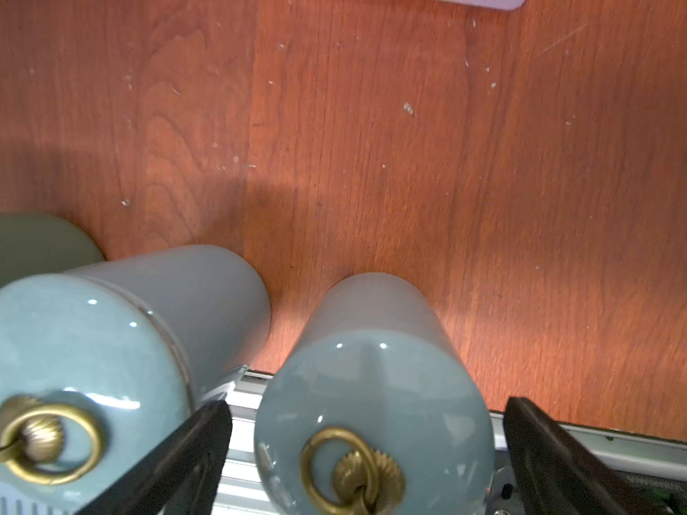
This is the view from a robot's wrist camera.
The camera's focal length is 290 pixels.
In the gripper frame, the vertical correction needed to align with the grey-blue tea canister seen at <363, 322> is 2.9 cm up.
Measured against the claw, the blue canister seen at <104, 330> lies left.
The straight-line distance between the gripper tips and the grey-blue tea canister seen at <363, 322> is 3.1 cm.
